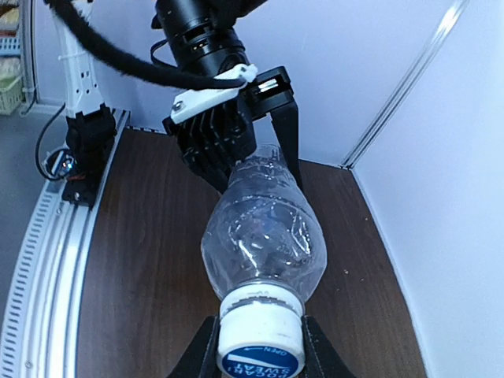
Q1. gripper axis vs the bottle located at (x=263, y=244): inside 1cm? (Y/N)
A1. N

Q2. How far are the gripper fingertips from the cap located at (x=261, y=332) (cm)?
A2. 2.2cm

